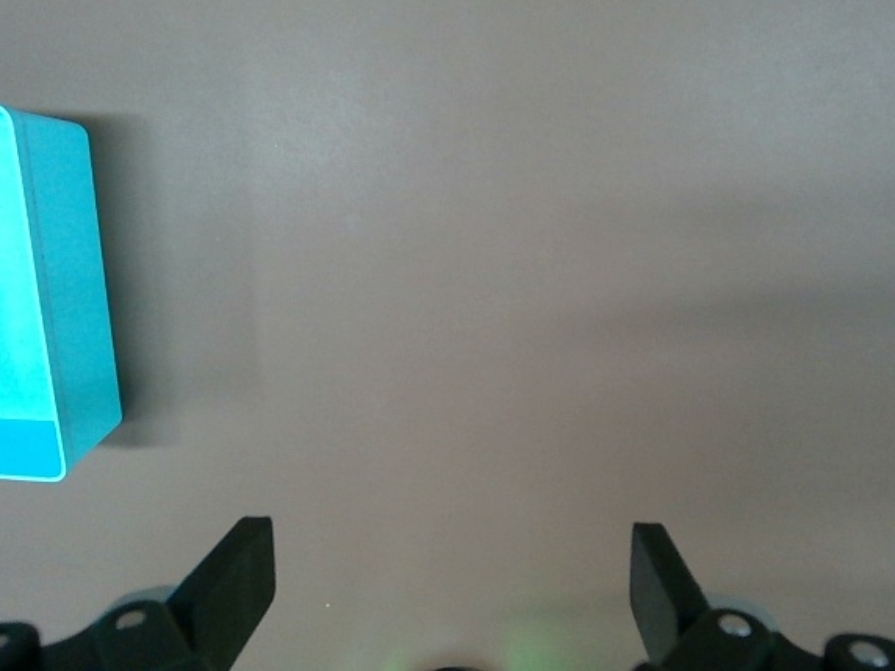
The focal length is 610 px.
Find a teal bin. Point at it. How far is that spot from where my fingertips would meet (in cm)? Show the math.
Where the fingertips would meet: pixel (453, 556), depth ≈ 16.4 cm
Teal bin: pixel (53, 402), depth ≈ 52.9 cm
Forward = object depth − fingertip depth = 52.9 − 16.4 = 36.5 cm
Right of the fingertips ≈ -37.5 cm
Down from the fingertips ≈ 0.4 cm
Total distance = √(forward² + right² + down²) = √(36.5² + (-37.5)² + 0.4²) = 52.3 cm
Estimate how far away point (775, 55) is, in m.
0.525
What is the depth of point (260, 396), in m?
0.619
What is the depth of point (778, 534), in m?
0.646
